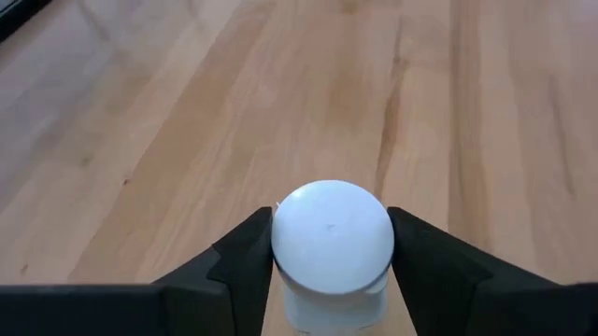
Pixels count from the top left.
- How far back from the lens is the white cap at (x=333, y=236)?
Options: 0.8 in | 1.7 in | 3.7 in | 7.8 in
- 3.7 in
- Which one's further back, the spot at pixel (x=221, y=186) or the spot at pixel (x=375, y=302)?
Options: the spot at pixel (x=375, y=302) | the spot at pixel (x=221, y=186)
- the spot at pixel (x=221, y=186)
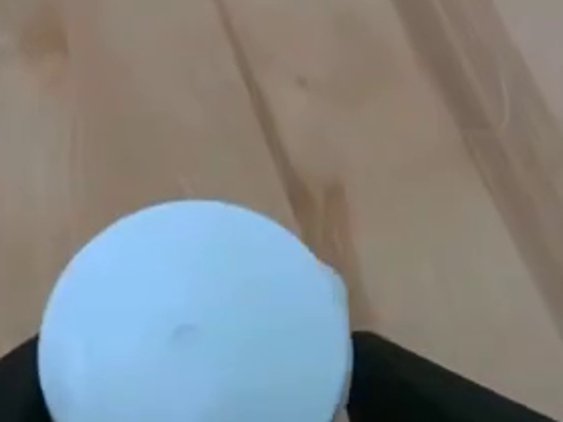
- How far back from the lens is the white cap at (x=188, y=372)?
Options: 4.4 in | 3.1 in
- 3.1 in
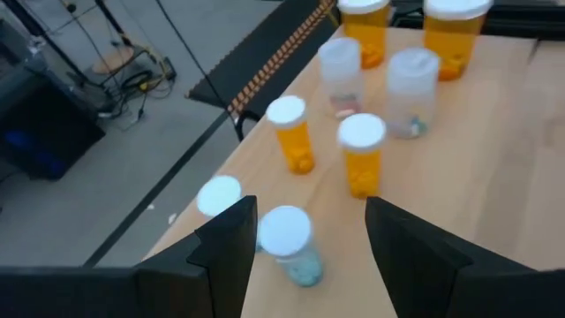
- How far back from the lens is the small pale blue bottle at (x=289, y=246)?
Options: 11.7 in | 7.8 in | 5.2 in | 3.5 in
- 5.2 in
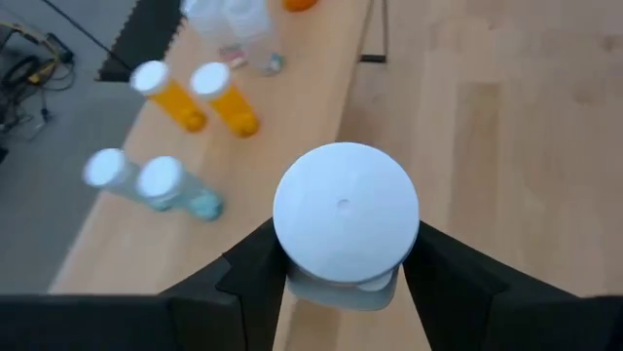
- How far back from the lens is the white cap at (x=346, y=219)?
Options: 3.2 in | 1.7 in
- 3.2 in
